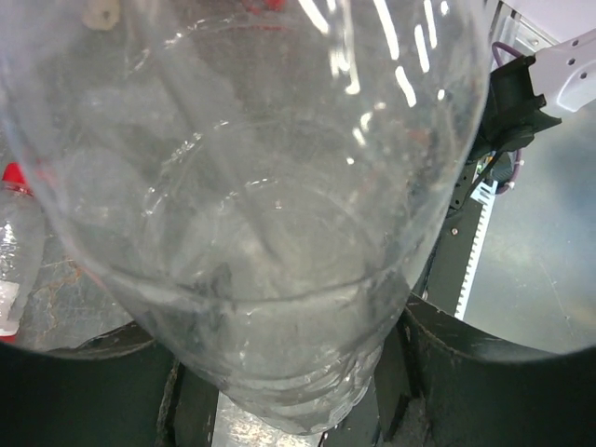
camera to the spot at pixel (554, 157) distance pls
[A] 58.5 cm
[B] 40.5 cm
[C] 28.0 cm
A
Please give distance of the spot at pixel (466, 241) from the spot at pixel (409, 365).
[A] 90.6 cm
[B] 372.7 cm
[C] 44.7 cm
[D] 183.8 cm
C
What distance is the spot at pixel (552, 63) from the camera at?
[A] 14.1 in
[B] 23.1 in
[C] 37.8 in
A
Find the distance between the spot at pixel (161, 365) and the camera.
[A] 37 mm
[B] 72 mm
B
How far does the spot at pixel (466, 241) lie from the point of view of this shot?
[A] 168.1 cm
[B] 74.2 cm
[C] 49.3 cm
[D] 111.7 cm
C
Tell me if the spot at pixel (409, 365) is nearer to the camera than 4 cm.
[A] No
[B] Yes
A
